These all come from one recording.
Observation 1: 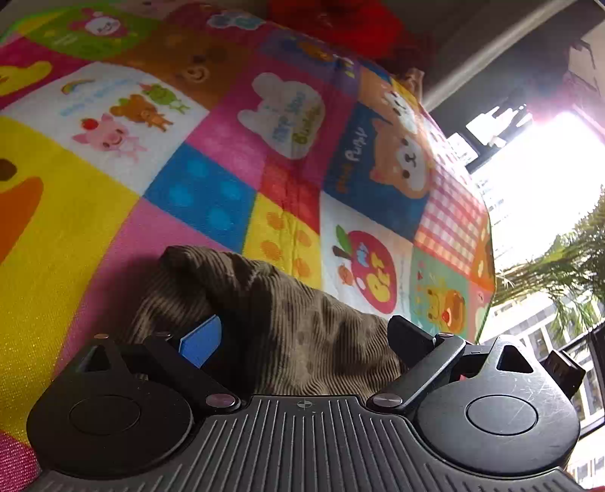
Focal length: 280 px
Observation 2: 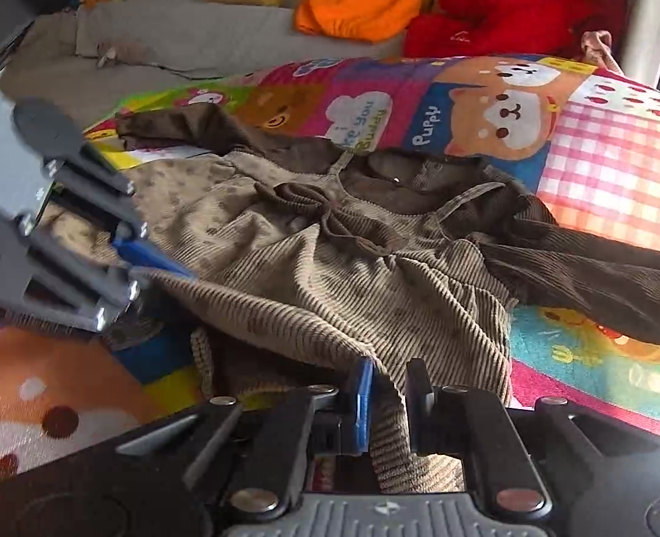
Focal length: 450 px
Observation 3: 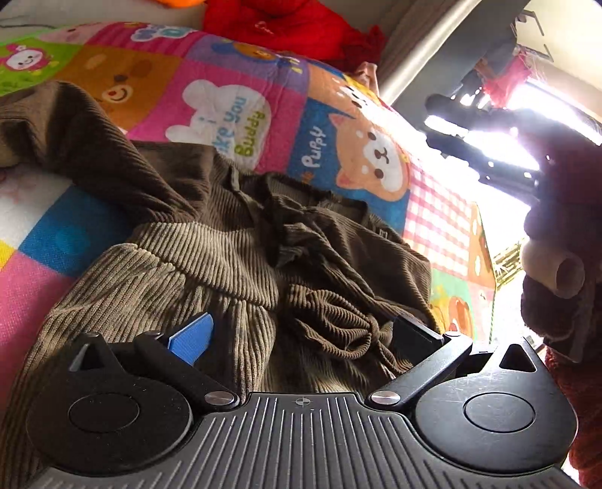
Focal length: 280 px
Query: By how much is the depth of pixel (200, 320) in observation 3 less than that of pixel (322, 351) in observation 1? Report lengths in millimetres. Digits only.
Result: 80
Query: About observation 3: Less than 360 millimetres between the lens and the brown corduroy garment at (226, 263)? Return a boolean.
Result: true
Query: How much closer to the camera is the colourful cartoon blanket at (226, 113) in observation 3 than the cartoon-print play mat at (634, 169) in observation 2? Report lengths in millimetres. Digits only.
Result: 62
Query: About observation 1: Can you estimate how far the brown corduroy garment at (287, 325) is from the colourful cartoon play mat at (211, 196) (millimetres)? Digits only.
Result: 143
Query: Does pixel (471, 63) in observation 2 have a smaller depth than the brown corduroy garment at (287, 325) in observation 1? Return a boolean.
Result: false
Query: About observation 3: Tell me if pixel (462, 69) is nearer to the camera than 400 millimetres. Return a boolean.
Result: false
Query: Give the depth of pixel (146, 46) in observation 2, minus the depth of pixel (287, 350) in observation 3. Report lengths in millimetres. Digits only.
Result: 1342
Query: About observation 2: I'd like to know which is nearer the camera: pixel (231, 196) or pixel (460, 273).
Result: pixel (460, 273)
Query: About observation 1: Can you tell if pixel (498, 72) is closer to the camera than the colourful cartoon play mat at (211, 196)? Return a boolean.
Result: false
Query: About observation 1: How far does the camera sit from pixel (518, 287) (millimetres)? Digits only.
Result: 1519
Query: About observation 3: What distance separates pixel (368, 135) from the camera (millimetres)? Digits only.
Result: 398
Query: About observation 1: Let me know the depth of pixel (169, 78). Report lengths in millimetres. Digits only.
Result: 308
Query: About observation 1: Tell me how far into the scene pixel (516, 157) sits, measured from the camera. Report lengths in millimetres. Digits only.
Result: 2027
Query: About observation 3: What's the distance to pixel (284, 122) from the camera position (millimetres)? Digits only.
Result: 353
